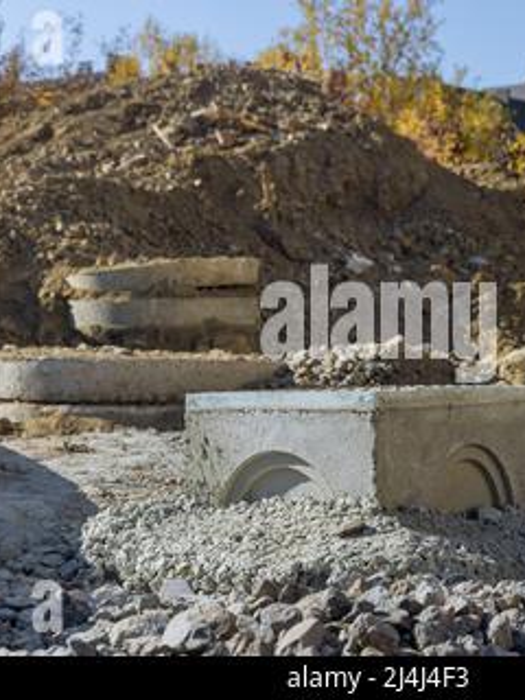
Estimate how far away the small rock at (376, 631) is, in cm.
341.0
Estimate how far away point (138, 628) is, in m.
3.673
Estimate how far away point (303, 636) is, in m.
3.365
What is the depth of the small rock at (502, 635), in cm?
350.6
